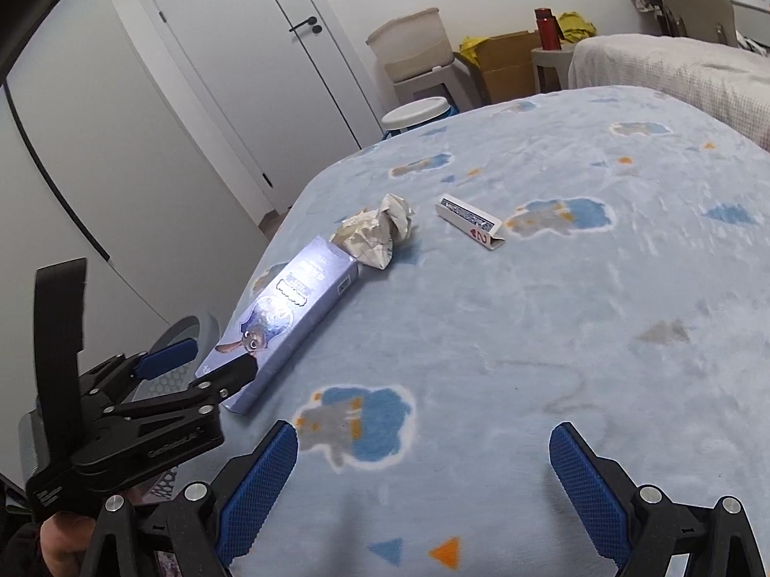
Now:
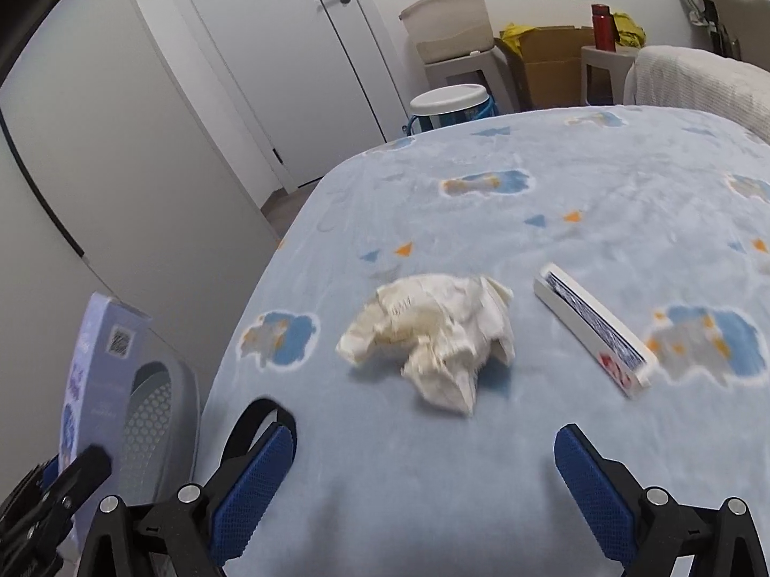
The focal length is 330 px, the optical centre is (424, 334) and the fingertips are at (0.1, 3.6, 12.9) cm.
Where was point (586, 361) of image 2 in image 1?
[464, 238]
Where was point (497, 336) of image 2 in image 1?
[403, 226]
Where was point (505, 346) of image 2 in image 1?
[413, 237]
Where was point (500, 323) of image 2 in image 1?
[397, 214]
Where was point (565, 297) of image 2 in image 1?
[450, 208]
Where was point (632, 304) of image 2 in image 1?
[501, 207]
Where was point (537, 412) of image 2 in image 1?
[433, 266]
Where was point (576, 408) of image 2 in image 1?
[456, 261]
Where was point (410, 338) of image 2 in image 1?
[348, 233]
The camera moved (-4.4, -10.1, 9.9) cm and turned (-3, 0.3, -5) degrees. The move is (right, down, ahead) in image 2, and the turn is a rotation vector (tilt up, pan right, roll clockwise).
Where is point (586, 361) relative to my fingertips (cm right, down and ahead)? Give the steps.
Same point in image 1: (464, 238)
Lens distortion: small
Corrected for the turn = (464, 238) rotated by (3, -0.3, 5) degrees = (472, 223)
Parallax in y = 223 - 361 = -138 px
Pixels from centre = 223 - 334 = -111 px
Depth = (focal length * move down - pixels from centre * move ahead) / parallax = (330 * (-10.1) - (-111) * 9.9) / (-138) = (-3333 - (-1098.9)) / (-138) = -2234.1 / (-138) = 16.2 cm
Right of the camera: about 8.7 cm
Down from the camera: about 1.4 cm
Offset = (right, down, depth) - fingertips = (8.7, 1.4, 16.2) - (0.1, 3.6, 12.9) = (8.6, -2.2, 3.3) cm
If I closed now, would that point be between the fingertips? no
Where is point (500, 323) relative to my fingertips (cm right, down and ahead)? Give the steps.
Same point in image 1: (397, 214)
Lens distortion: too large to triangulate
Depth: about 13.6 cm
Right of the camera = (x - centre x) * depth / focal length = (500 - 424) * 13.6 / 330 = 3.1 cm
Down from the camera = (y - centre y) * depth / focal length = (323 - 334) * 13.6 / 330 = -0.5 cm
Offset = (right, down, depth) - fingertips = (3.1, -0.5, 13.6) - (0.1, 3.6, 12.9) = (3.0, -4.1, 0.7) cm
If I closed now, would that point be between the fingertips? no
